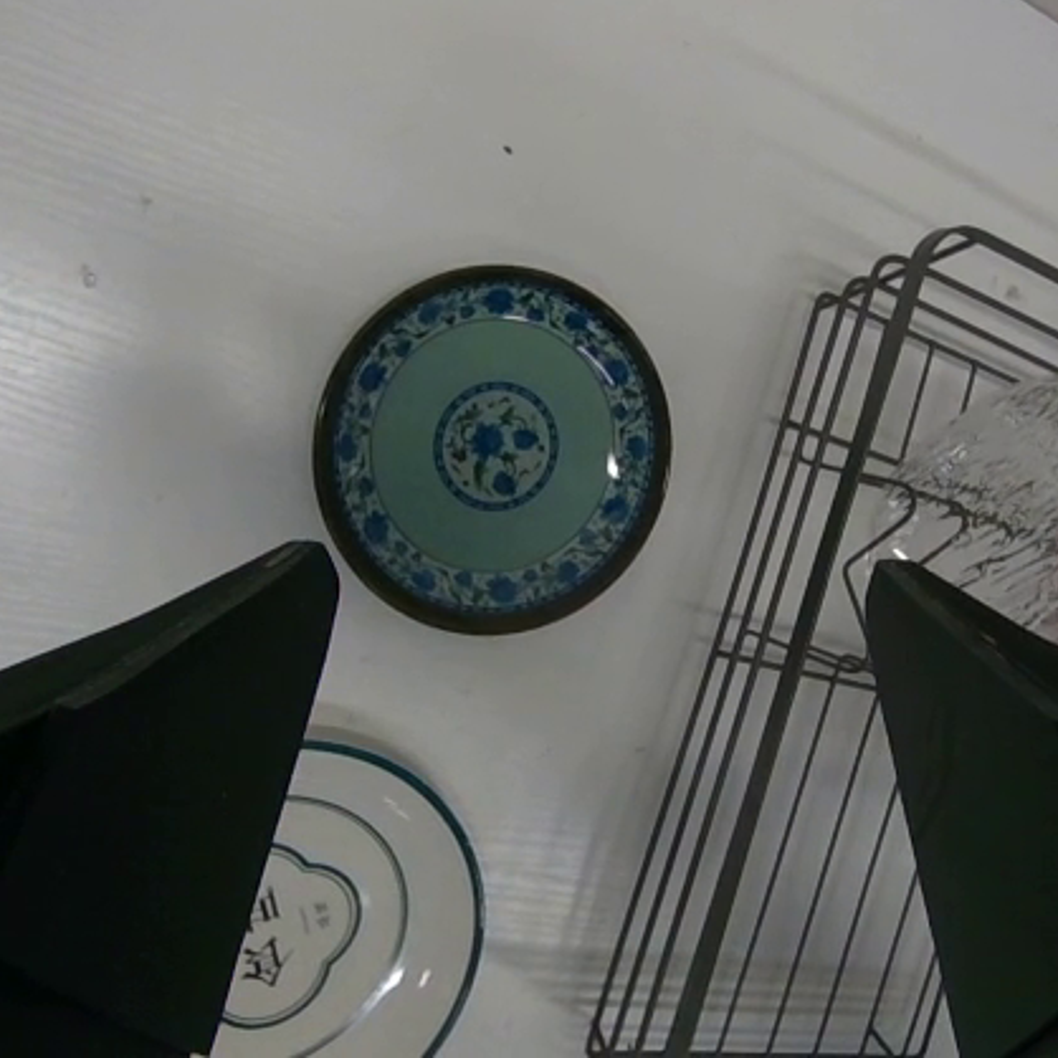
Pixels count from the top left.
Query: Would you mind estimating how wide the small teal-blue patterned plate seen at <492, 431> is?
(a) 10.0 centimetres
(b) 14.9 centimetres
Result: b
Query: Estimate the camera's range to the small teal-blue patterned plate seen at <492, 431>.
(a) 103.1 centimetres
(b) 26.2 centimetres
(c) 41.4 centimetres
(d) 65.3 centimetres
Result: c
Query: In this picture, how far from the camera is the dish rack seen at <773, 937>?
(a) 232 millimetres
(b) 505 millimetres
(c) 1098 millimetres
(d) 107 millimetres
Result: b
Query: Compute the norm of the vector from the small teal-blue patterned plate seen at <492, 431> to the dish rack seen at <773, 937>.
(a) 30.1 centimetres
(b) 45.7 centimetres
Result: a
